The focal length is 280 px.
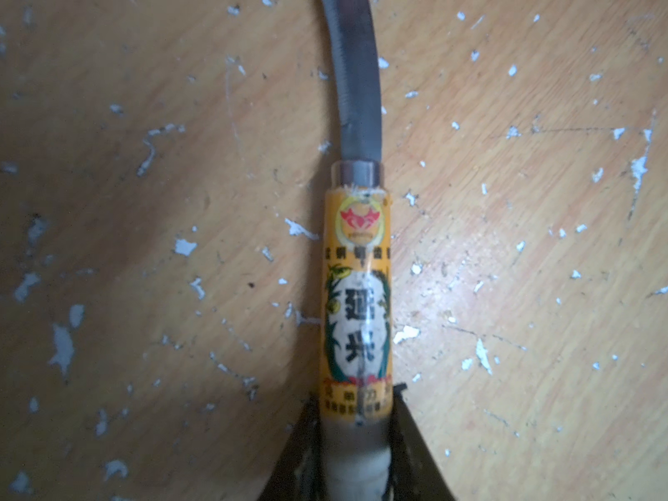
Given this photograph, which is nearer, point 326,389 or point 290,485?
point 290,485

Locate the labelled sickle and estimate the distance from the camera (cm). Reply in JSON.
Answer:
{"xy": [356, 304], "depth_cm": 7.9}

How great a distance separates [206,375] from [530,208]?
0.430 ft

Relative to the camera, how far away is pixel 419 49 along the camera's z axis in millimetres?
99

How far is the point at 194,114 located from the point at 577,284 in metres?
0.154

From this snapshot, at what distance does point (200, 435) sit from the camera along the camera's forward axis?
9.6 centimetres

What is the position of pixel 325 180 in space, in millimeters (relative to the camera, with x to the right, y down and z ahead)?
(-2, -22, 97)

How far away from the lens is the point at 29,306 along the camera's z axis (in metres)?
0.090

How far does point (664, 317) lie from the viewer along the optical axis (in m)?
0.114

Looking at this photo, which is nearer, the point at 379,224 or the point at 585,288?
the point at 379,224

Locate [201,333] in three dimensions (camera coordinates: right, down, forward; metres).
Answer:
(-0.043, 0.026, 0.095)

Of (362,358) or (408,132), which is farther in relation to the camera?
(408,132)

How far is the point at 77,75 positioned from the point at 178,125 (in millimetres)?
30

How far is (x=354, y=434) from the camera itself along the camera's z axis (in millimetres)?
79

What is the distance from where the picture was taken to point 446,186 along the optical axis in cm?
10.2

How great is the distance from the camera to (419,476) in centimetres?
6.2

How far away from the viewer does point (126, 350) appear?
9.3 centimetres

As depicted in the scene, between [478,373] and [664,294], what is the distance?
9.3 cm
